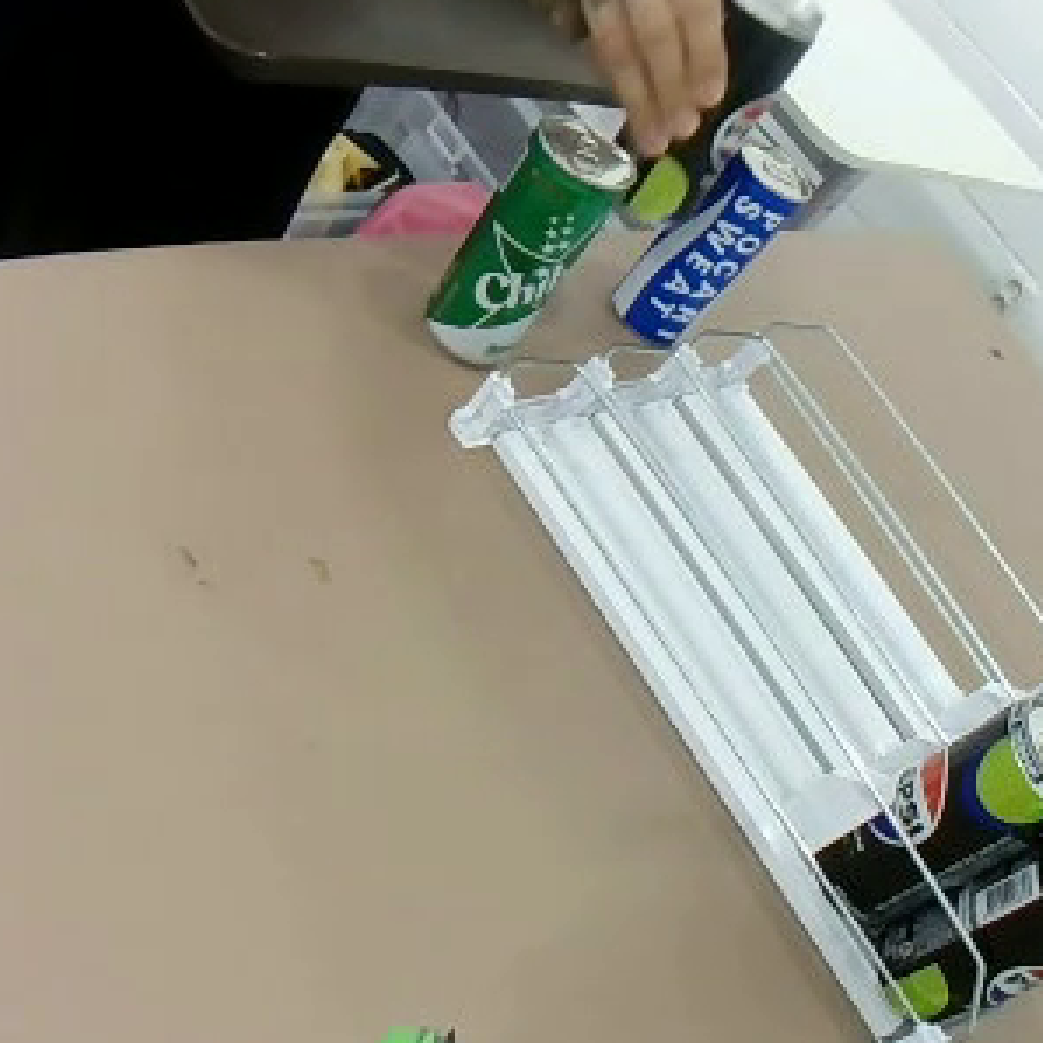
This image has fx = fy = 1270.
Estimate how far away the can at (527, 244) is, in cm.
60.3
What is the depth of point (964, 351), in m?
1.01
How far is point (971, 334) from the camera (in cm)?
104.7
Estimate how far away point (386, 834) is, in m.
0.47
